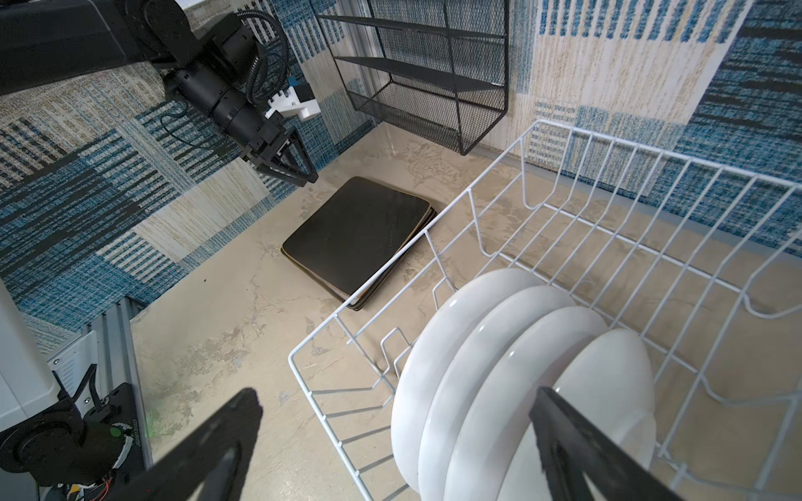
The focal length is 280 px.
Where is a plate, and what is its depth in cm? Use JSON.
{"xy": [444, 335], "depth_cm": 19.4}
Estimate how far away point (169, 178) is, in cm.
56.4
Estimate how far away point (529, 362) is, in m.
0.173
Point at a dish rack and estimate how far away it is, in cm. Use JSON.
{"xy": [600, 237], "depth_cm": 40.8}
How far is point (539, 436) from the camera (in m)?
0.091
